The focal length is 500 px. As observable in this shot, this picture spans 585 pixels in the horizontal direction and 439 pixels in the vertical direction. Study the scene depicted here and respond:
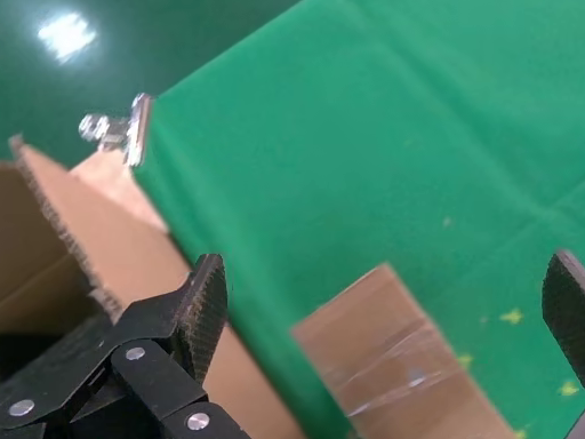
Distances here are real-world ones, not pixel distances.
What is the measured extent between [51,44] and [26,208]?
0.782 ft

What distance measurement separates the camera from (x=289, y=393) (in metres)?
0.434

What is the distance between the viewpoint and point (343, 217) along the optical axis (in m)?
0.458

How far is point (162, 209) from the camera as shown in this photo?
1.569 feet

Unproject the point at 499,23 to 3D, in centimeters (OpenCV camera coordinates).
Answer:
(20.5, -19.4, 47.6)

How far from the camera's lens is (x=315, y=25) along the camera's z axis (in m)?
0.497

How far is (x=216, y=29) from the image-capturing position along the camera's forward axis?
0.510 meters

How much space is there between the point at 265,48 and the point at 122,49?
141mm

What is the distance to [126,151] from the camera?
0.495m

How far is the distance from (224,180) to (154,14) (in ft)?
0.615

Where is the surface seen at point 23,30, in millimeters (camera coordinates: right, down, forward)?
(-264, -187, 535)

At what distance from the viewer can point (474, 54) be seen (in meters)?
0.473

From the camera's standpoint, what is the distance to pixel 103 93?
51.1 centimetres

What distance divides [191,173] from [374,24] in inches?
9.02

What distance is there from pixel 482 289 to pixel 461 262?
1.24 inches

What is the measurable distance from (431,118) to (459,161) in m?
0.050

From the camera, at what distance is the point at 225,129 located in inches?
19.20

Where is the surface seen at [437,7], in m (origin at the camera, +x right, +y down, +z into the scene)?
(0.144, -0.210, 0.486)
